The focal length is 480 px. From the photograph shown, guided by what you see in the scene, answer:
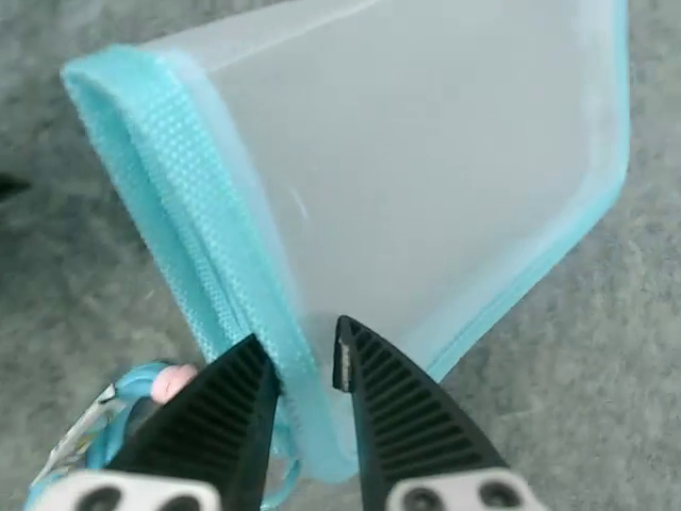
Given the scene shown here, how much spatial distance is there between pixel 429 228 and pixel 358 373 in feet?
0.329

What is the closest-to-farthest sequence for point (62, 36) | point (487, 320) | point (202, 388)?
1. point (202, 388)
2. point (62, 36)
3. point (487, 320)

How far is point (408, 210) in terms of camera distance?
193mm

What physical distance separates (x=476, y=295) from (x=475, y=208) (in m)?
0.038

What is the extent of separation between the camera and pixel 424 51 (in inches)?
7.47

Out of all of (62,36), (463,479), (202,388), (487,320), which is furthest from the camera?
(487,320)

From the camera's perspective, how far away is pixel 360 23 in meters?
0.177

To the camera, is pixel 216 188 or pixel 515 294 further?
pixel 515 294

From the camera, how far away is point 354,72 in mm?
176

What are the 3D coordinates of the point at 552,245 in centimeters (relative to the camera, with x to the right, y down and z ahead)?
(9.6, -0.5, 22.9)

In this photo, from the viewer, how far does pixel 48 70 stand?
17.1 cm

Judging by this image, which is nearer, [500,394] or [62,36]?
[62,36]

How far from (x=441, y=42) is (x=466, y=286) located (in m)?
0.102

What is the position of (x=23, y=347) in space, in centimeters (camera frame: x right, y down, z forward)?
(-11.7, 3.3, 17.2)

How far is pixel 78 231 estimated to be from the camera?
6.92 inches

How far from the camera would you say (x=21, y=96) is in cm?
17.0

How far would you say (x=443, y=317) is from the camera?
0.204 m

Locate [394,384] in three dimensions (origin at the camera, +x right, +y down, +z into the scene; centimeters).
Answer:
(1.0, 2.8, 10.6)

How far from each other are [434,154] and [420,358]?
84 mm

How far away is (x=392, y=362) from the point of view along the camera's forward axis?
0.114 m

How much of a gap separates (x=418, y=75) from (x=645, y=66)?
0.137 m

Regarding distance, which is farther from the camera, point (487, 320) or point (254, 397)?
point (487, 320)

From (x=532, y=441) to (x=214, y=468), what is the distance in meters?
0.193
